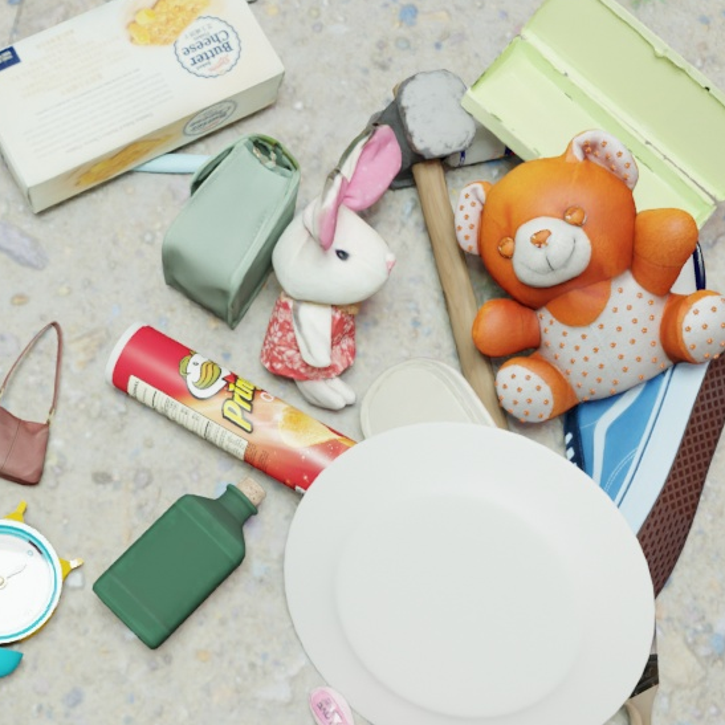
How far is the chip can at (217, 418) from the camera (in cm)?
84.1
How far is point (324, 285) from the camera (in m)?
0.789
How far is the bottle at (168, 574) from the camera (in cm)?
83.2
